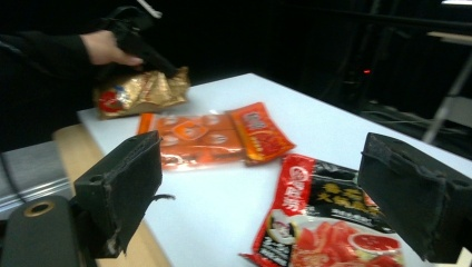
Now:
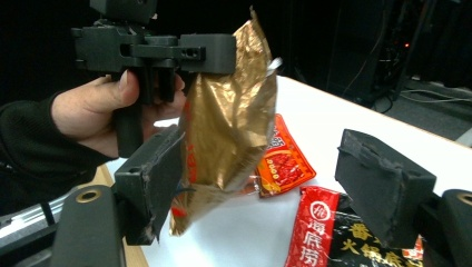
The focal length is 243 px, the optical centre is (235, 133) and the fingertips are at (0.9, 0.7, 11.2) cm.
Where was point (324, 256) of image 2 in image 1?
[304, 204]
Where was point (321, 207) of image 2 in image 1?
[299, 171]
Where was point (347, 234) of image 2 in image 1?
[322, 189]
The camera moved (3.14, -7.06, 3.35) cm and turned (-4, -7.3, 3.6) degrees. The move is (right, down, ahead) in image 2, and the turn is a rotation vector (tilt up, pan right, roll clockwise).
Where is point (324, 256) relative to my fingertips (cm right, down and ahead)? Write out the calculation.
Same point in image 1: (304, 204)
Lens distortion: small
Corrected for the turn = (304, 204) rotated by (4, 7.3, -3.6) degrees = (341, 183)
Disparity in y = 183 - 256 = -73 px
Pixels from centre = 183 - 133 = 50 px
Depth = (focal length * move down - pixels from centre * move ahead) / disparity = (243 * (-7.06) - 50 * 3.35) / (-73) = (-1715.58 - 167.5) / (-73) = -1883.08 / (-73) = 25.8 cm
Right of the camera: about 9.6 cm
Down from the camera: about 13.2 cm
From the fingertips = (right, down, depth) - fingertips = (9.6, 13.2, 25.8) - (0.9, 0.7, 11.2) = (8.7, 12.5, 14.6) cm
Between the fingers? no
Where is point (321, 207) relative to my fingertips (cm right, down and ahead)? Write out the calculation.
Same point in image 1: (299, 171)
Lens distortion: small
Corrected for the turn = (299, 171) rotated by (4, 7.3, -3.6) degrees = (335, 150)
Disparity in y = 150 - 207 = -57 px
Pixels from centre = 150 - 133 = 17 px
Depth = (focal length * move down - pixels from centre * move ahead) / disparity = (243 * (-7.06) - 17 * 3.35) / (-57) = (-1715.58 - 56.95) / (-57) = -1772.53 / (-57) = 31.1 cm
Right of the camera = (x - centre x) * depth / focal length = (321 - 235) * 31.1 / 243 = 11.0 cm
Down from the camera = (y - centre y) * depth / focal length = (207 - 133) * 31.1 / 243 = 9.5 cm
From the fingertips = (right, down, depth) - fingertips = (11.0, 9.5, 31.1) - (0.9, 0.7, 11.2) = (10.1, 8.8, 19.9) cm
Between the fingers? no
